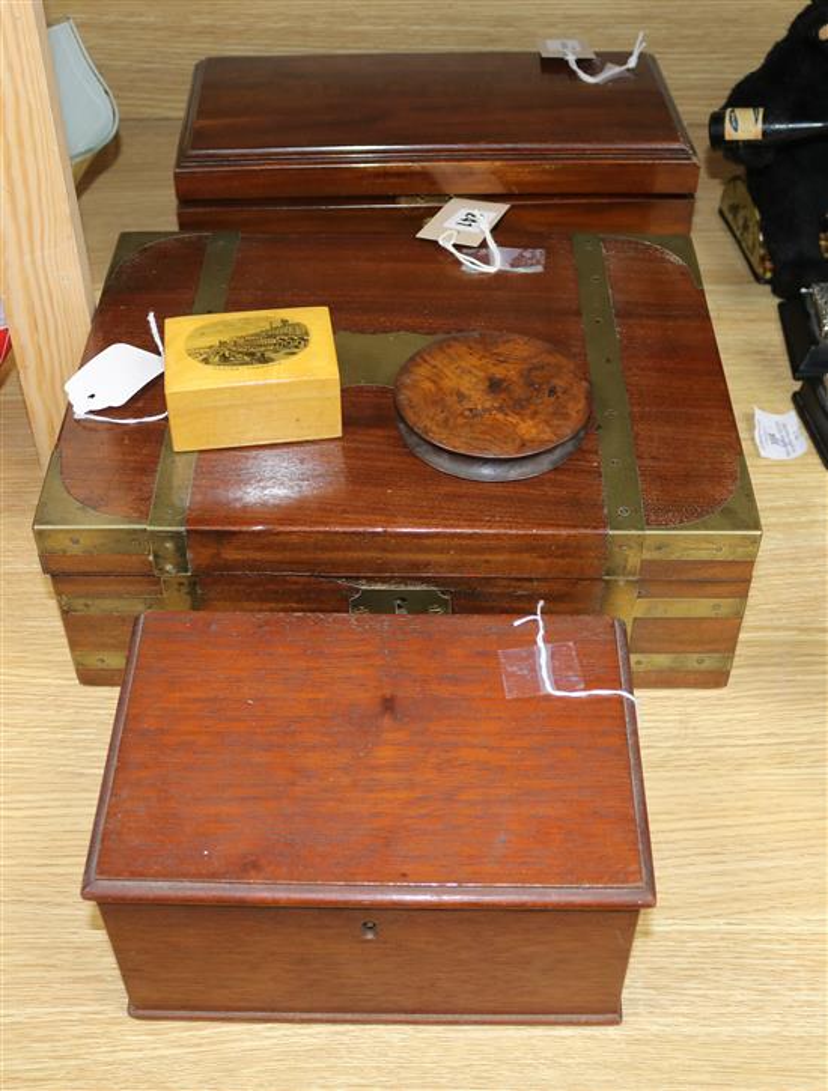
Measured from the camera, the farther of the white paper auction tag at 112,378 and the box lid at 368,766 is the white paper auction tag.
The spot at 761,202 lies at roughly one hundred fifty-eight centimetres from the camera.
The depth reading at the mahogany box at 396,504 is one hundred twenty-five centimetres.
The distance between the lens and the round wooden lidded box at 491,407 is one hundred twenty-seven centimetres.
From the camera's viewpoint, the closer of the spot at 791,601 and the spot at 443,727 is the spot at 443,727.
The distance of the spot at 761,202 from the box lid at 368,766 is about sixty-two centimetres.
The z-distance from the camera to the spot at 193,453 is one hundred twenty-eight centimetres.
